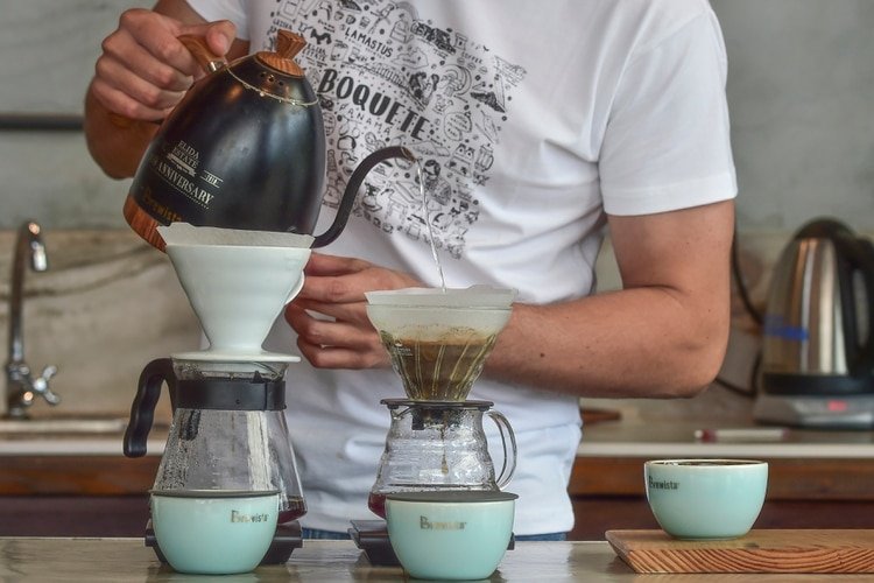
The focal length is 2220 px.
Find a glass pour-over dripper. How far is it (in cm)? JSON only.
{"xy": [439, 336], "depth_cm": 194.5}
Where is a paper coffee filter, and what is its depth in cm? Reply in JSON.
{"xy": [230, 237], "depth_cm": 195.0}
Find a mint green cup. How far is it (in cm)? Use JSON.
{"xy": [213, 528], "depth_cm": 186.4}
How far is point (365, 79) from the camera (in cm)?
240.1
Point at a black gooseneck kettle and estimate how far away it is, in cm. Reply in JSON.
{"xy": [242, 152], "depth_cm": 207.4}
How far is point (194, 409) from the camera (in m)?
1.963
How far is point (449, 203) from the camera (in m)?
2.402
